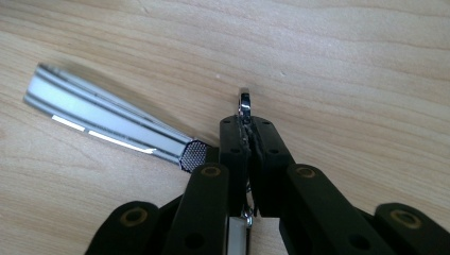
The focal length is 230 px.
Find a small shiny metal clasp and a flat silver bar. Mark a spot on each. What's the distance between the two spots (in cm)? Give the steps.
Small shiny metal clasp: pixel (244, 100), depth ≈ 10.9 cm
Flat silver bar: pixel (106, 128), depth ≈ 9.6 cm
Gap across the image ≈ 6.0 cm
Depth gap = 10.9 - 9.6 = 1.3 cm
Straight-line distance = √(gap across the image² + depth gap²) = √(6.0² + 1.3²) = 6.1 cm
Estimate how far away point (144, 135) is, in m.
0.097
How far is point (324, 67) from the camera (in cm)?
11.7
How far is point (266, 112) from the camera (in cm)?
11.8
